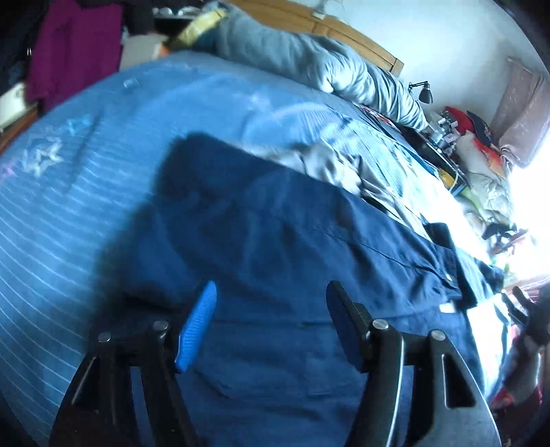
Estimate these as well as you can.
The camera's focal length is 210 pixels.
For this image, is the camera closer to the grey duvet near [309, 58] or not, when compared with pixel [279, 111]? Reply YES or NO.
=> NO.
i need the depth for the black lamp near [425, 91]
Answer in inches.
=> 45.6 in.
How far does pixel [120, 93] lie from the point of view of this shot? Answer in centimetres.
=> 32.8 cm.
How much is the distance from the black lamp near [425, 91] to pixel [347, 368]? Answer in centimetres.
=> 200.5 cm.
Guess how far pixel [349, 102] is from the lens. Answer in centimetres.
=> 106.9 cm.
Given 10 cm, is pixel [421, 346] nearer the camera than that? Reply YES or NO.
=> YES.
